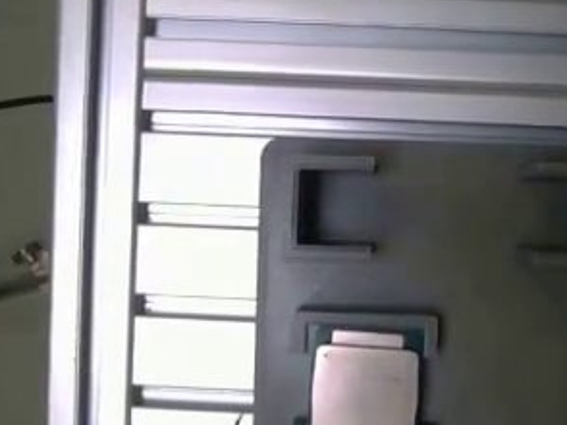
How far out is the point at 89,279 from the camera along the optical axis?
0.338m

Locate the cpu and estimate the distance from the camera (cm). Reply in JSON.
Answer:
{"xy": [365, 395], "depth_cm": 30.3}

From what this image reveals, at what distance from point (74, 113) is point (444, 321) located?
180 mm

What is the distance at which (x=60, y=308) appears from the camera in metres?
0.337

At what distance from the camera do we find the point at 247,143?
32.8 centimetres

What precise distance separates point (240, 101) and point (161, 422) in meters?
0.143

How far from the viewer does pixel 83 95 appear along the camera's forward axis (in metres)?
0.334

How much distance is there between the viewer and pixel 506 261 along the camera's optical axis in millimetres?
311

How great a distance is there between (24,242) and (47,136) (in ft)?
0.545

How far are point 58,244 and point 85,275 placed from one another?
17 mm

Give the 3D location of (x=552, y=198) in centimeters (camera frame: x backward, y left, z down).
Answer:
(-30.8, -11.2, -0.6)

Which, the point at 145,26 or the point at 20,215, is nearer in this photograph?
the point at 145,26

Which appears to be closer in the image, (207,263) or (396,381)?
(396,381)

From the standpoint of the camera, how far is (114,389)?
0.337 m

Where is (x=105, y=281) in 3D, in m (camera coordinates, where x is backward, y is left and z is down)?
(-0.337, 0.076, 0.030)

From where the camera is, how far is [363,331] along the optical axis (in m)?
0.305

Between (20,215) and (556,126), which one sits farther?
(20,215)

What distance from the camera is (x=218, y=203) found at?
1.084 feet

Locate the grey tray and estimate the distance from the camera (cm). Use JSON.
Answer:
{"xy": [502, 315], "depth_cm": 31.1}
